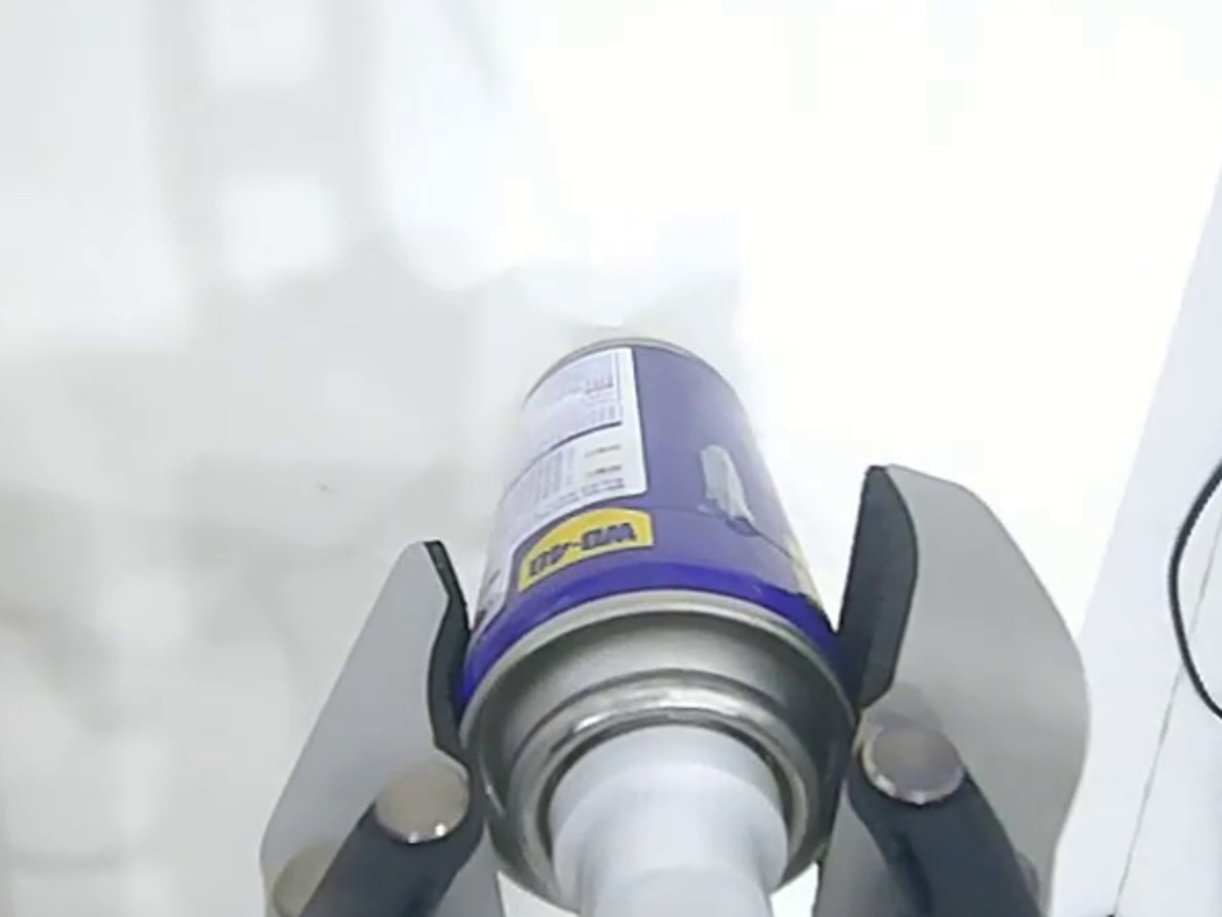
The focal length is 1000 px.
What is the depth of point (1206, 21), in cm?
17.5
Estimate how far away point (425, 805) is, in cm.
8.7
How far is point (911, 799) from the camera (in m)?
0.08
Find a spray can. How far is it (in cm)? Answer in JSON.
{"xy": [653, 729], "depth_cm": 9.1}
